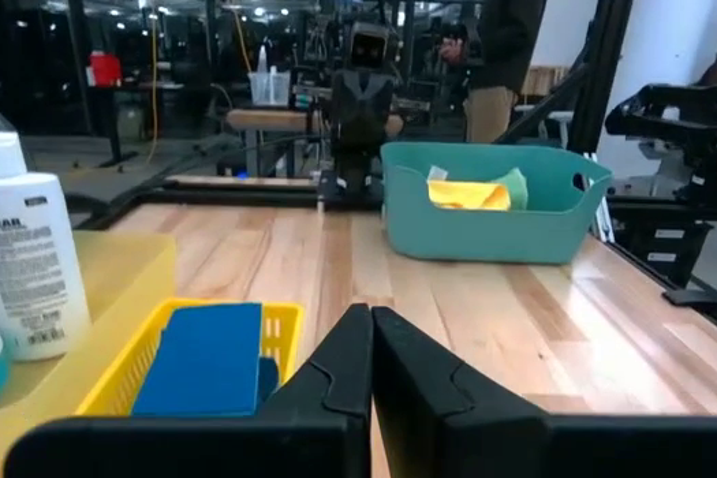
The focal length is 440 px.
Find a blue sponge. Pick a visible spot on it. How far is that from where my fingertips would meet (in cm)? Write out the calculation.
Where the fingertips would meet: pixel (374, 327), depth ≈ 11.0 cm
Blue sponge: pixel (201, 380), depth ≈ 25.0 cm
Forward = object depth - fingertip depth = 25.0 - 11.0 = 14.0 cm
Right of the fingertips ≈ -8.5 cm
Down from the fingertips ≈ 5.5 cm
Distance = √(forward² + right² + down²) = √(14.0² + (-8.5)² + 5.5²) = 17.3 cm
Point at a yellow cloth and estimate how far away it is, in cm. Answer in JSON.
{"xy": [450, 193], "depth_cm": 60.3}
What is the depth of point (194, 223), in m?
0.680
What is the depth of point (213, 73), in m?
4.281
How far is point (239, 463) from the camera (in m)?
0.035
